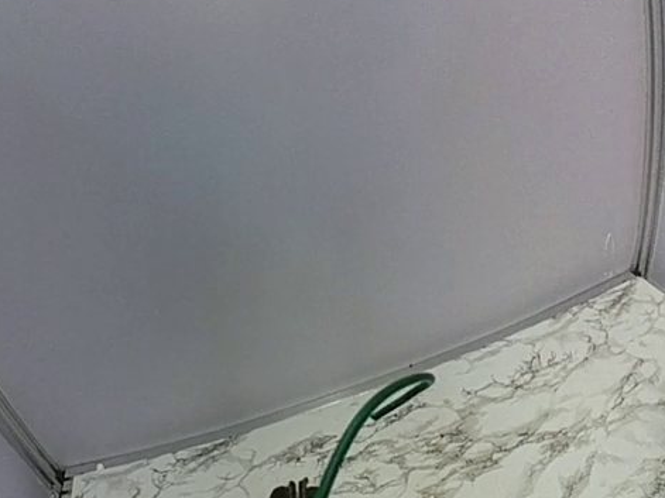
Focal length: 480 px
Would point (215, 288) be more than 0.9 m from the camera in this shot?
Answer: No
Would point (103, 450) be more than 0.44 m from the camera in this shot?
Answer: Yes
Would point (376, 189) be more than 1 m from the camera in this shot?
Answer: No
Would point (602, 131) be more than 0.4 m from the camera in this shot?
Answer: Yes
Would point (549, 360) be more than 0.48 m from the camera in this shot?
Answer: Yes
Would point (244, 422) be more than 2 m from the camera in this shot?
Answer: No
